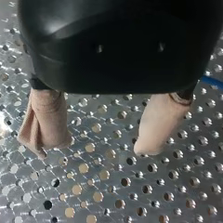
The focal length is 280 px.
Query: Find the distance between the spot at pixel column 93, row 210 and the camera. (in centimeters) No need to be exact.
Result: 24 cm or so.
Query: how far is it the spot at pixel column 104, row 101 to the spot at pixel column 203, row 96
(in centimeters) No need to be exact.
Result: Roughly 10 cm.
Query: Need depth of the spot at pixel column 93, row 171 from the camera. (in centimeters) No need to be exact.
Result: It's roughly 25 cm from the lens.
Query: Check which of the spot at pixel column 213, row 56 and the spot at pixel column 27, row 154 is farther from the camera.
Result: That would be the spot at pixel column 213, row 56.
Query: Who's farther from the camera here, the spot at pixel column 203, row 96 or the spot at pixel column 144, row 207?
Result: I think the spot at pixel column 203, row 96.
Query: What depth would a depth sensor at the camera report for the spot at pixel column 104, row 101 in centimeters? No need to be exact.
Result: I'd estimate 28 cm.
